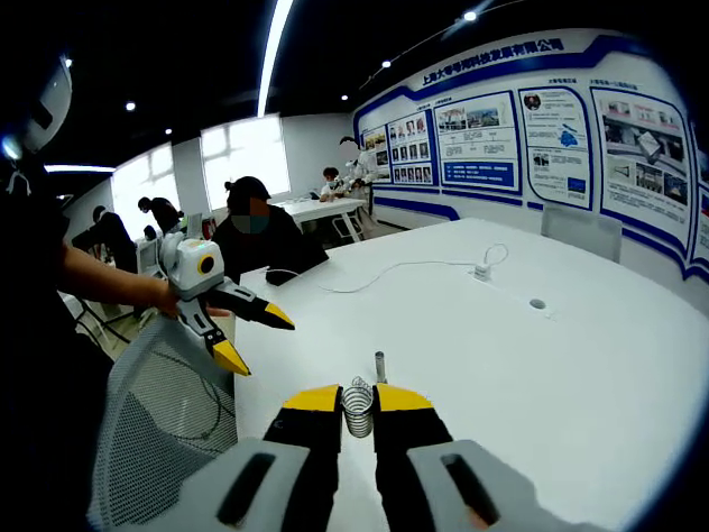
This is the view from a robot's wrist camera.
- What is the depth value of the spot at pixel [218, 149], in metres?
- 3.62 m
- Of the spot at pixel [250, 352] and the spot at pixel [327, 136], which lies nearer to the camera?
- the spot at pixel [250, 352]
- How much farther away does the spot at pixel [235, 125] sit than the spot at pixel [496, 351], in metres?
- 3.29 m
- Is the spot at pixel [551, 344] set back farther from the camera than the spot at pixel [453, 174]? True or false?
- false
- If you measured straight from the spot at pixel [453, 174] to the spot at pixel [551, 344] with a ruler, what would you get, in metres?
- 2.75 m
- Length of the straight line joining the spot at pixel [496, 351] and the spot at pixel [327, 136], in metres?
- 5.01 m
